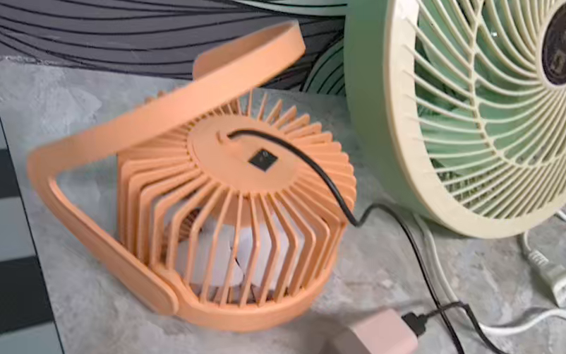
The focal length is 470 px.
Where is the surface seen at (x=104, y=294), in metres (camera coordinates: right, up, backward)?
(-0.091, -0.057, -0.241)

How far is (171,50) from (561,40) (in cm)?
30.1

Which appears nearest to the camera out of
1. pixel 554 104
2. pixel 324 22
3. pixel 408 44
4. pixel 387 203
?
pixel 408 44

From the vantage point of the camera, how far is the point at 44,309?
0.188 meters

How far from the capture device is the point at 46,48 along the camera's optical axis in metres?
0.415

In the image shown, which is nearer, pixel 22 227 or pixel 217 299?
pixel 22 227

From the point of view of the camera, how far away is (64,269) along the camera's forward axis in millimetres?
247

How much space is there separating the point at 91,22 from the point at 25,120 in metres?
0.119

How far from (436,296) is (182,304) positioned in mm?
150

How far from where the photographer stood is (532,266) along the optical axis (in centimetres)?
34.1

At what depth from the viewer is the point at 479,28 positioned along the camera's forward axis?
0.271m

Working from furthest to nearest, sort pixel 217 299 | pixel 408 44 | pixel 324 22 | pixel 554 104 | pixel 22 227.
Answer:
pixel 324 22, pixel 554 104, pixel 408 44, pixel 217 299, pixel 22 227

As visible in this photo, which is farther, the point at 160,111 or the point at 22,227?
the point at 22,227

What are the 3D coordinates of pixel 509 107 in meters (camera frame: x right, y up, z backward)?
(0.135, 0.036, -0.287)

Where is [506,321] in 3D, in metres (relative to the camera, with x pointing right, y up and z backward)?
(0.146, -0.088, -0.293)

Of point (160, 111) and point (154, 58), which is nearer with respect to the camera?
point (160, 111)

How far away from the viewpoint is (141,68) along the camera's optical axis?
0.441 metres

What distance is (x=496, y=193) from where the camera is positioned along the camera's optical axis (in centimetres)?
30.4

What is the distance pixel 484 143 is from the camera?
29.0 cm

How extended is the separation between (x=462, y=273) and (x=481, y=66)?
126 millimetres

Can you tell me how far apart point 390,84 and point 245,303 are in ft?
0.434

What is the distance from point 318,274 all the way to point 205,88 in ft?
0.356

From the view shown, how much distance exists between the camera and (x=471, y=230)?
1.008 feet
